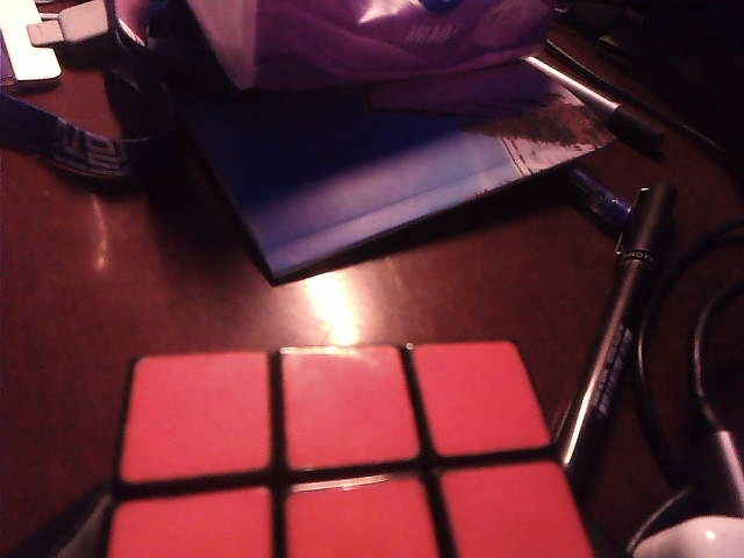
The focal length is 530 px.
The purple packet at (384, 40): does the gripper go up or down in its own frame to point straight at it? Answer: Up
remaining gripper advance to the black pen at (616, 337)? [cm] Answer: Roughly 6.8 centimeters
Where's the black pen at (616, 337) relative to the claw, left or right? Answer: Right
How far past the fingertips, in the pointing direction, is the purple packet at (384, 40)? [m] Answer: Roughly 0.136 meters
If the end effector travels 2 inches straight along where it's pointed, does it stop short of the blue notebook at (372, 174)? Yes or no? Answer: Yes
